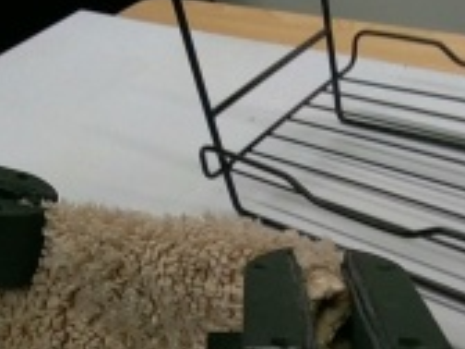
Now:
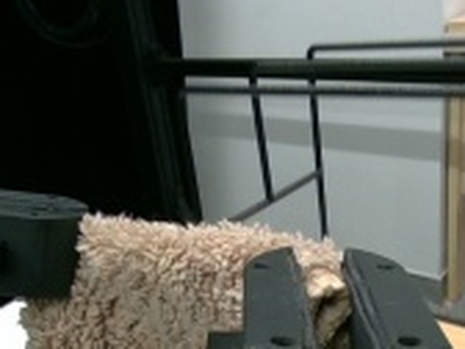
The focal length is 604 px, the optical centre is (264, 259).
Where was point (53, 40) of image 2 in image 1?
out of view
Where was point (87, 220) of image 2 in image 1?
moved
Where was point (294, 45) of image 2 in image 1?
out of view
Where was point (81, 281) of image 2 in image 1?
moved
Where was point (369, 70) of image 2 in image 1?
out of view
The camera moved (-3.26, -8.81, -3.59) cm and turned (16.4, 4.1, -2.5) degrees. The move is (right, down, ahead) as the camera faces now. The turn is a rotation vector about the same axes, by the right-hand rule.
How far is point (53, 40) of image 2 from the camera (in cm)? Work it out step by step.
Match in image 1: out of view, so can't triangulate
Depth by eye ≈ 150.8 cm
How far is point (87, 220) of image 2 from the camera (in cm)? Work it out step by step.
Match in image 1: it moved, so can't triangulate
Depth by eye ≈ 16.9 cm
